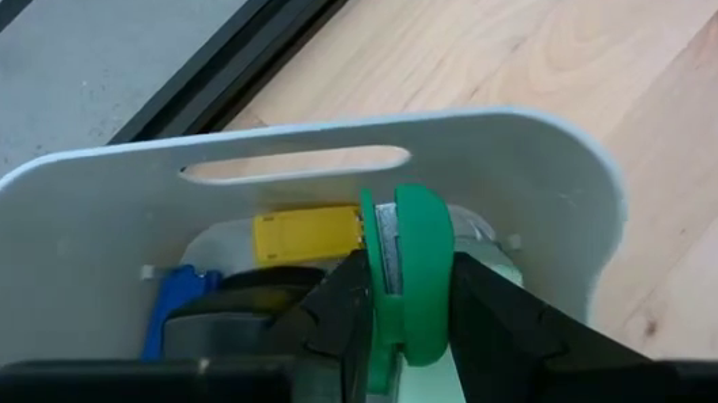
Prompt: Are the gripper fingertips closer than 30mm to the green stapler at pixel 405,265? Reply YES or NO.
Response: YES

